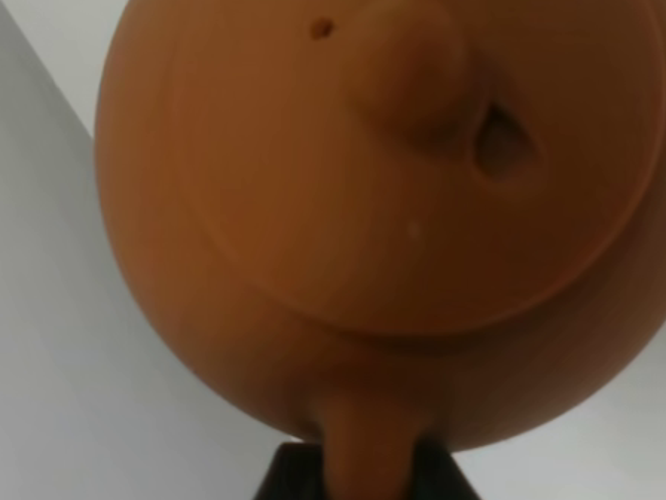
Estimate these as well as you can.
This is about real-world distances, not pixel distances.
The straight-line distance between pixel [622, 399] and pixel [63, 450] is 27.8 cm.
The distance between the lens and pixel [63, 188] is 44.9 cm.
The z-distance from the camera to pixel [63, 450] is 43.5 cm.
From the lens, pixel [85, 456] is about 43.9 cm away.
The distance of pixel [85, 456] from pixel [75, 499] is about 2.0 cm.
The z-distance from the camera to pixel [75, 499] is 43.5 cm.
